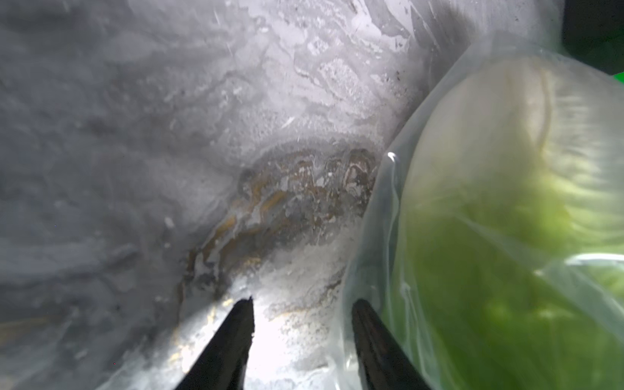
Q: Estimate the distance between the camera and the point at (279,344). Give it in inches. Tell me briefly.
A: Roughly 4.8 inches.
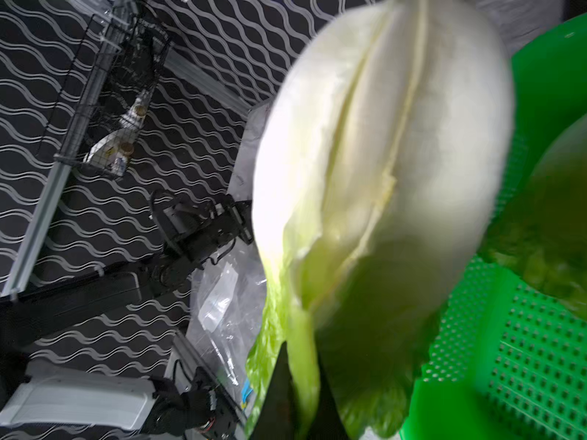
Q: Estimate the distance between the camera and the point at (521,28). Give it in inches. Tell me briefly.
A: Roughly 11.8 inches.
